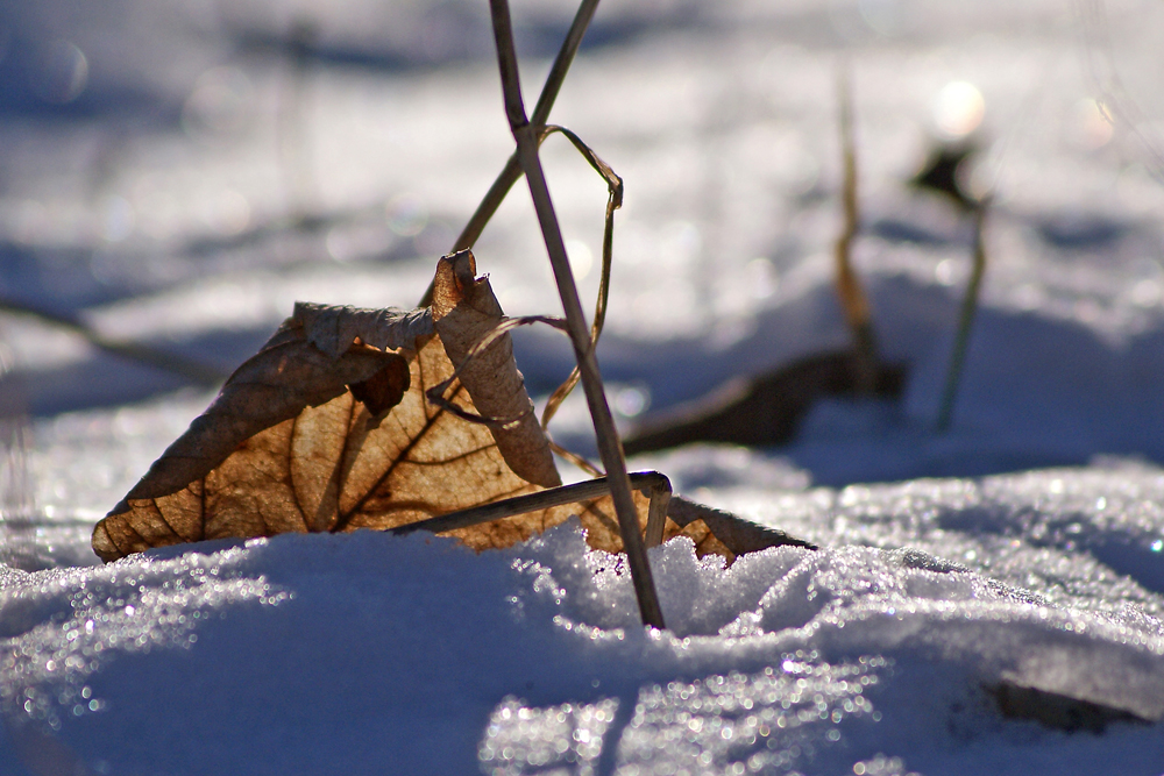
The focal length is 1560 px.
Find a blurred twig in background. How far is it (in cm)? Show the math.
Pixel: (846, 246)
Endpoints: (842, 64), (865, 394)
Size in pixels = √((865 − 842)² + (394 − 64)²) = 331 px
True size ≈ 6.8 cm
Depth = focal length × true size / size in pixels = 1560 × 6.8 / 331 = 32.0 cm
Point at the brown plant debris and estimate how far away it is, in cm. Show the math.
Pixel: (378, 439)
Endpoints: (151, 468), (797, 543)
Size in pixels = √((797 − 151)² + (543 − 468)²) = 650 px
True size ≈ 8.6 cm
Depth = focal length × true size / size in pixels = 1560 × 8.6 / 650 = 20.6 cm
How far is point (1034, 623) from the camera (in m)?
0.180
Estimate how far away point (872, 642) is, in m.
0.181
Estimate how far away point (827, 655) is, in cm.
18.1
